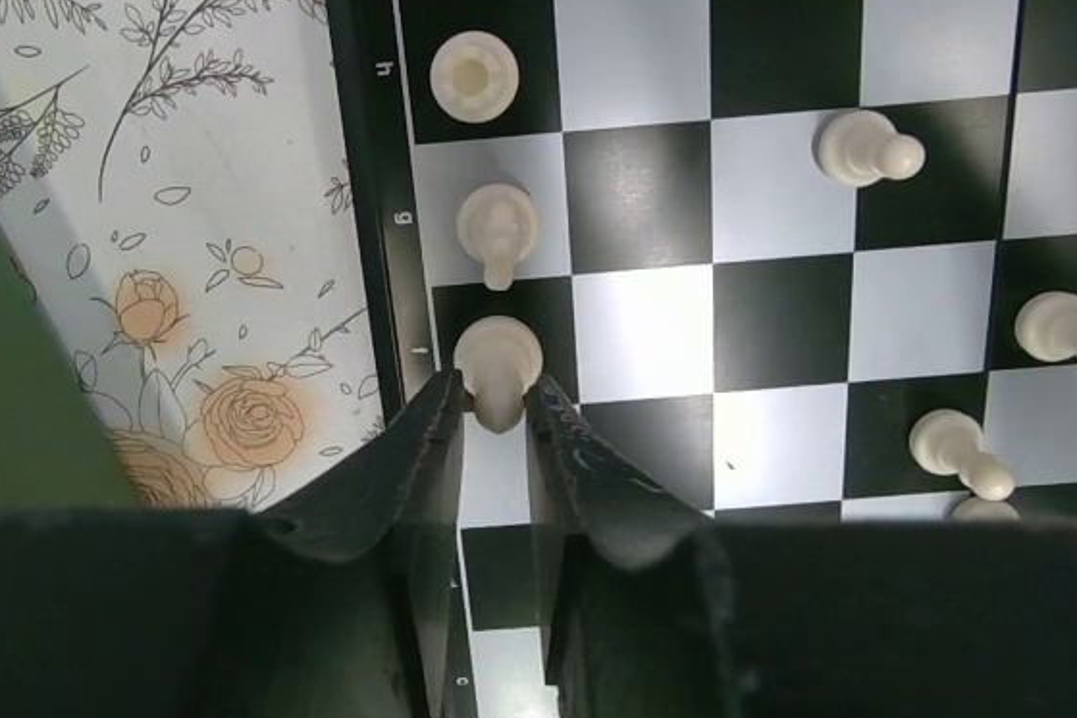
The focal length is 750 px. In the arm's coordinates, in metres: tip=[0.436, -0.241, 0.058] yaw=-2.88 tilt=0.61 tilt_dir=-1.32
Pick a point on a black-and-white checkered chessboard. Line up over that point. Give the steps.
Black-and-white checkered chessboard: pixel (754, 322)
Going straight down, the gripper lands at: (492, 370)
Error right in the image ≈ 0.060 m
Error up in the image ≈ 0.008 m
Image right, in the arm's axes = (cos(yaw), sin(yaw)) = (cos(-2.88), sin(-2.88)) = (-0.966, -0.259)
Image up, in the arm's axes = (-sin(yaw), cos(yaw)) = (0.259, -0.966)
Move = error right · image right + error up · image up = 0.060 · (-0.966, -0.259) + 0.008 · (0.259, -0.966) = (-0.056, -0.023) m
Goal = tip + move = (0.436, -0.241) + (-0.056, -0.023) = (0.380, -0.264) m
Length of the move = √((-0.056)² + (-0.023)²) = 0.061 m
Lined up already (within 0.02 m)? 0.061 ≥ 0.02, so no
